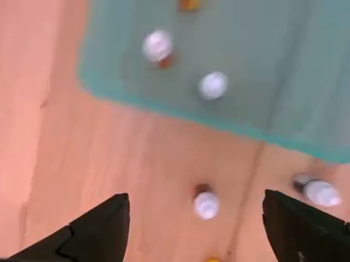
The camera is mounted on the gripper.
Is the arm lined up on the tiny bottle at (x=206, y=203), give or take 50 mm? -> no
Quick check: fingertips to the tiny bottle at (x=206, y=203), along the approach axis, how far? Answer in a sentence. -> The forward offset of the tiny bottle at (x=206, y=203) from the gripper's fingertips along the gripper's axis is 10.0 cm.
